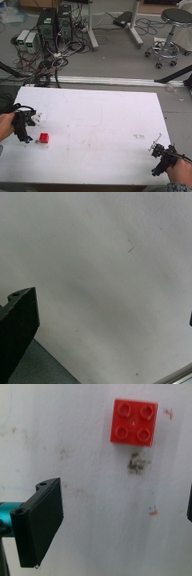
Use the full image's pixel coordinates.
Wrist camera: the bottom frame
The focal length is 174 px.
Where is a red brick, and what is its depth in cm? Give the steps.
Pixel: (135, 421)
Edge pixels: (112, 420), (155, 425)
Size in the image = √((155 - 112)² + (425 - 420)²) = 43 px
Actual size ≈ 3.7 cm
Distance = focal length · actual size / size in the image = 174 · 3.7 / 43 = 15.0 cm
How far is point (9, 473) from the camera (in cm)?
18.7
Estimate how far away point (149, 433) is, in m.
0.148
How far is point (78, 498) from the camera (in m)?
0.187
